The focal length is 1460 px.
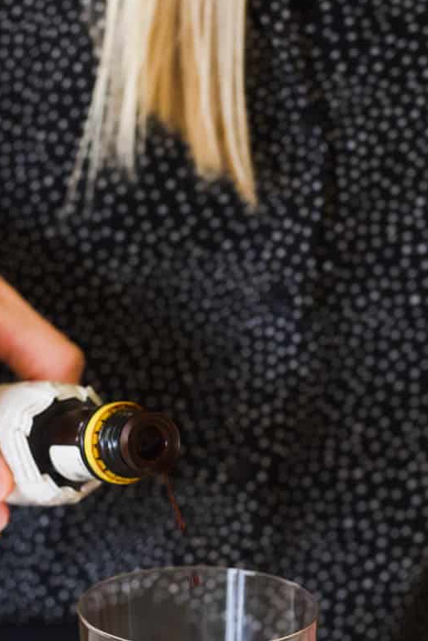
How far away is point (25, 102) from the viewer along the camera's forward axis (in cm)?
99

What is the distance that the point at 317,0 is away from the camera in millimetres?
963

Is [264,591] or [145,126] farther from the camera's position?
[145,126]

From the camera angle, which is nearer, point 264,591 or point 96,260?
point 264,591

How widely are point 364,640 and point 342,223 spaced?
27 cm

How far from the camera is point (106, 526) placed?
3.14 ft

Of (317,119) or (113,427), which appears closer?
(113,427)

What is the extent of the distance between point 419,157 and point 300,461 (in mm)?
216

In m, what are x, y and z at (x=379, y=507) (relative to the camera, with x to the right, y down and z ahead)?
(0.11, 0.13, 0.98)

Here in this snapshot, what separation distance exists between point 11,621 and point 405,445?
293mm

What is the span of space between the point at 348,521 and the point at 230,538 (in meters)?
0.08

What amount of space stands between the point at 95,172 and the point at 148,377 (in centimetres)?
14

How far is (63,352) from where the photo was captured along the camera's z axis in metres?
0.79

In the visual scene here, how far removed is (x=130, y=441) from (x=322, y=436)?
39 centimetres

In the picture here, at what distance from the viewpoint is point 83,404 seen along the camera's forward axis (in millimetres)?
699

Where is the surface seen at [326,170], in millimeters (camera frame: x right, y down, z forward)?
(73, -96, 957)

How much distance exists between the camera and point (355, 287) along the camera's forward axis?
0.97 meters

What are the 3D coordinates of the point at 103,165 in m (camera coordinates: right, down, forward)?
(-0.07, -0.10, 0.97)

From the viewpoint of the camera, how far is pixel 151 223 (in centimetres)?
97

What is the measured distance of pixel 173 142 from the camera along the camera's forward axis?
97 cm

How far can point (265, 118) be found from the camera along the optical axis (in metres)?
0.97
